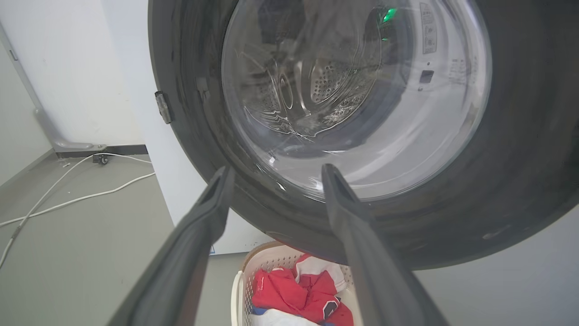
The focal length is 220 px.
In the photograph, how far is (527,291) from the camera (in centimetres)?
53.0

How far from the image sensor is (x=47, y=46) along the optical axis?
751 mm

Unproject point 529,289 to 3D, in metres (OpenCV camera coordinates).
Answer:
(0.635, 0.346, 0.534)

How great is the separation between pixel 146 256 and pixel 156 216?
15.5cm

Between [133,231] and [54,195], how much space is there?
0.423 m

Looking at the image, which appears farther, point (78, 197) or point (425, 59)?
point (78, 197)

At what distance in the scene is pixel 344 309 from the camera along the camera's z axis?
18.84 inches

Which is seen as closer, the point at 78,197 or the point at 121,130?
the point at 78,197

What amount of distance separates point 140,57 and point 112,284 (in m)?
0.566

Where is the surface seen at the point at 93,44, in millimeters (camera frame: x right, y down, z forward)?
(-697, -406, 772)

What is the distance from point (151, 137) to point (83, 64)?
0.744 metres

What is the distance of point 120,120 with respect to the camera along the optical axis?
0.939m

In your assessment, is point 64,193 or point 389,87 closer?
point 389,87

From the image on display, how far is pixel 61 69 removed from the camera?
31.37 inches

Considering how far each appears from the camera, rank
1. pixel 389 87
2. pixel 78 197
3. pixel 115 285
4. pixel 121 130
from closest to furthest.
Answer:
pixel 389 87
pixel 115 285
pixel 78 197
pixel 121 130

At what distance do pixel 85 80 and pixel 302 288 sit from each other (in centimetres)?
105.9

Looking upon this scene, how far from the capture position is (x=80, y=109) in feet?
2.910

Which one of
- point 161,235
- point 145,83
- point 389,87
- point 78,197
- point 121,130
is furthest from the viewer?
point 121,130

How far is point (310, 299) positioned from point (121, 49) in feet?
1.775

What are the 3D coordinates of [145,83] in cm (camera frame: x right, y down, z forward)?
(-21.2, -10.9, 32.9)

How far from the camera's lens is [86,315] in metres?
0.477

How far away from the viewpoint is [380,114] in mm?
436

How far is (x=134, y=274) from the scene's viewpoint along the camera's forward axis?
56.2 centimetres
